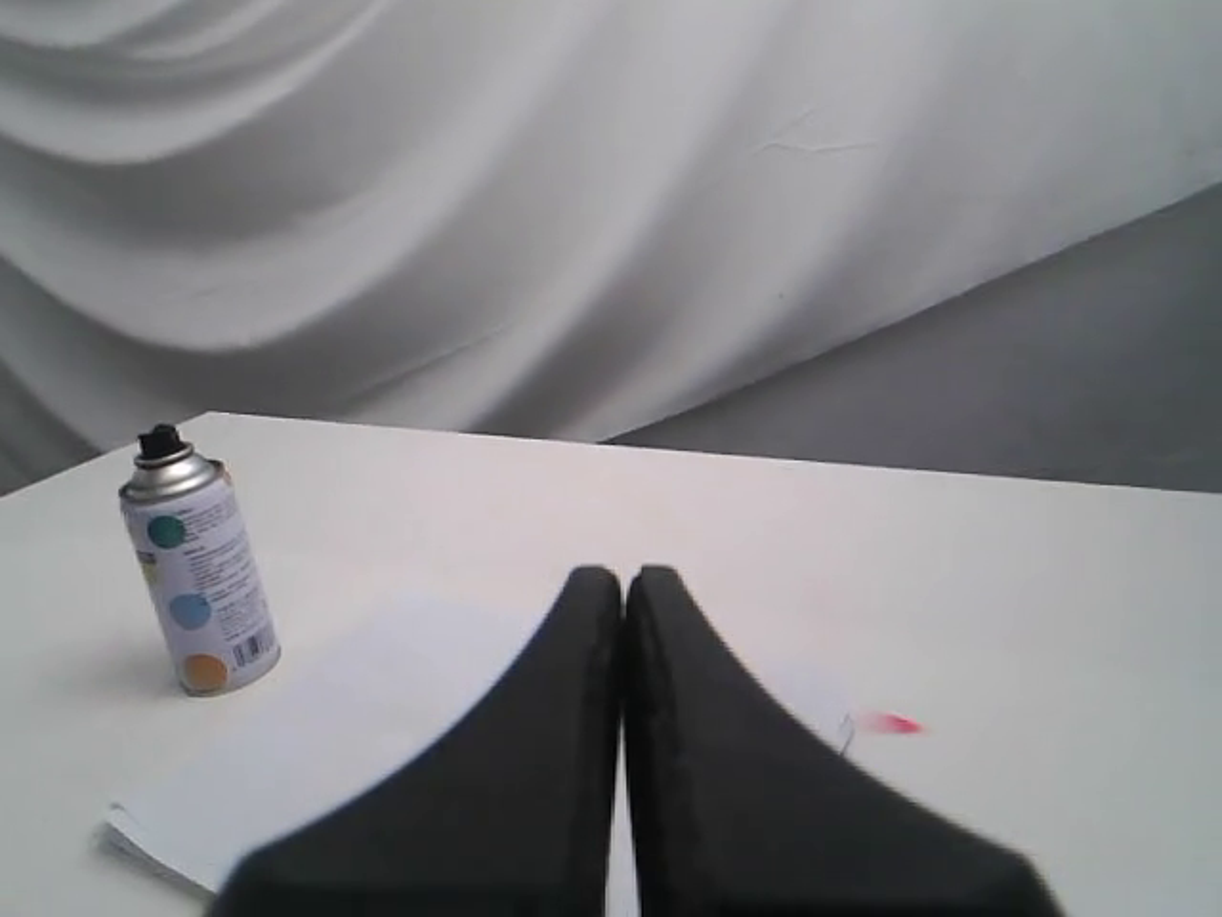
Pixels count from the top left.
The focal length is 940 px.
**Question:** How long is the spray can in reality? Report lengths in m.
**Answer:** 0.161 m.

